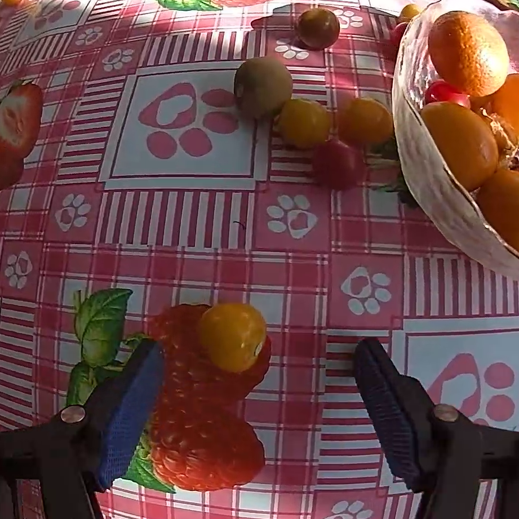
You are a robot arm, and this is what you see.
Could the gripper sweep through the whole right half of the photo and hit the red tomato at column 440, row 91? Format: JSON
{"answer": "yes"}
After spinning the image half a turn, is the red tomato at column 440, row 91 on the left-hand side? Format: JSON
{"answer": "yes"}
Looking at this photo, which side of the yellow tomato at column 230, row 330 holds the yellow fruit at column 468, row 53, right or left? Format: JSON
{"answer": "right"}
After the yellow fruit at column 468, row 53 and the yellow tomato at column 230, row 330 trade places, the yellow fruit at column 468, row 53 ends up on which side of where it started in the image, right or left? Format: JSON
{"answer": "left"}
